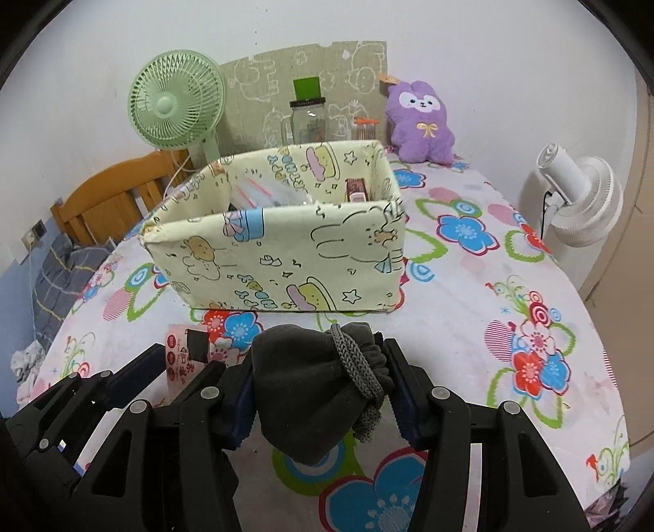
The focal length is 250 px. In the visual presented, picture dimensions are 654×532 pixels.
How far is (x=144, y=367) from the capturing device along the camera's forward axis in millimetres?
113

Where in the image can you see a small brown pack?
(357, 189)

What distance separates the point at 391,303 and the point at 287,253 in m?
0.087

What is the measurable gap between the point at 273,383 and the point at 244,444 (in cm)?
9.1

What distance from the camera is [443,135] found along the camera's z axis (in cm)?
40.3

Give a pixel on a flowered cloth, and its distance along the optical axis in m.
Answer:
(470,311), 0.186 m

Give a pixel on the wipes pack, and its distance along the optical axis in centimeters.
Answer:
(177, 348), 12.8 centimeters

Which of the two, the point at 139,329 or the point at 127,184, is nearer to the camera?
the point at 139,329

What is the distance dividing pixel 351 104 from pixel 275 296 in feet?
1.752

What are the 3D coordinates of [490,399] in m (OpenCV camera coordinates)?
(0.114, 0.081, 0.131)

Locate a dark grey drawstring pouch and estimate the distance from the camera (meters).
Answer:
(299, 405), 0.081 meters

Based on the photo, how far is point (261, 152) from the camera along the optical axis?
0.247m

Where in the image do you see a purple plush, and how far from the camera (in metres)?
(421, 119), 0.397 metres

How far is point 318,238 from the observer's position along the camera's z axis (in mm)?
147

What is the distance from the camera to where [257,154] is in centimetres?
24.8

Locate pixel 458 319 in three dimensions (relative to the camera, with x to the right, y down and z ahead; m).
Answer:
(0.108, 0.032, 0.183)

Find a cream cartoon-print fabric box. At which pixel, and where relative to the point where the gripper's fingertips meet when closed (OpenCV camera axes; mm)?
[278,254], offset (-31, -53, 30)

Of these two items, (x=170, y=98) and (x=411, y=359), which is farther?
(x=170, y=98)

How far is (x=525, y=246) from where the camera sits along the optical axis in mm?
234

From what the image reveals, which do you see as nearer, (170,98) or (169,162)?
(170,98)

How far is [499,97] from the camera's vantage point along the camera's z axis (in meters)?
0.399

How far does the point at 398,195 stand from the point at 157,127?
0.472 m

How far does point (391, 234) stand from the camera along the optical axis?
0.141 meters
